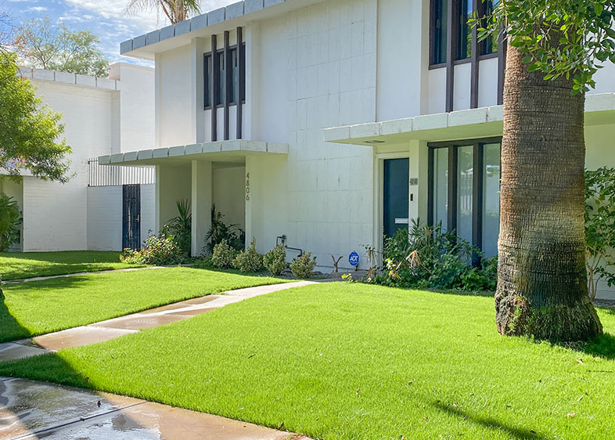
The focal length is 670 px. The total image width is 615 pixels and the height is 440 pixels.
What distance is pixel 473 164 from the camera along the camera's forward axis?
513 inches

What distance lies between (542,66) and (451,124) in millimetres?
5832

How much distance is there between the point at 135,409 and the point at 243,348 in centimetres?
196

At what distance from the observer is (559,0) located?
16.4ft

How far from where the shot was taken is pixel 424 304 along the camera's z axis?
394 inches

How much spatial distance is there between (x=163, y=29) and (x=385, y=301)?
13126mm

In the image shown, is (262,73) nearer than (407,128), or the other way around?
(407,128)

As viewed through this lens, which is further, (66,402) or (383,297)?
(383,297)

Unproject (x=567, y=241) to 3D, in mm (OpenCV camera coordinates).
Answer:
(2729, 225, 6962)

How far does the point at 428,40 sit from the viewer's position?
1373 cm

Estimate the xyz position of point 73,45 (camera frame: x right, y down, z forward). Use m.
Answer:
(-14.65, -10.97, 42.42)

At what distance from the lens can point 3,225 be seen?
23.1 meters

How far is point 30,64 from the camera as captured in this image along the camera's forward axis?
39491 millimetres

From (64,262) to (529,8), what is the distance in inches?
644

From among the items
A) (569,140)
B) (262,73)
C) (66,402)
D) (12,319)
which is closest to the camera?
(66,402)

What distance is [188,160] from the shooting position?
63.3 ft

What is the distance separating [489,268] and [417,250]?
1.60 m

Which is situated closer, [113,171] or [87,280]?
[87,280]

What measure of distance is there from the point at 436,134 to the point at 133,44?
1222 cm

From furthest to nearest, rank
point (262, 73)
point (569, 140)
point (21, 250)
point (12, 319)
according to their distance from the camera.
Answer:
point (21, 250), point (262, 73), point (12, 319), point (569, 140)

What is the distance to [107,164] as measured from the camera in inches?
850

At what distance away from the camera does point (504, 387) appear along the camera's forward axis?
5.57m

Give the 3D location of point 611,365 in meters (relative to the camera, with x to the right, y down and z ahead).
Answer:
(2.81, 1.34, 6.16)
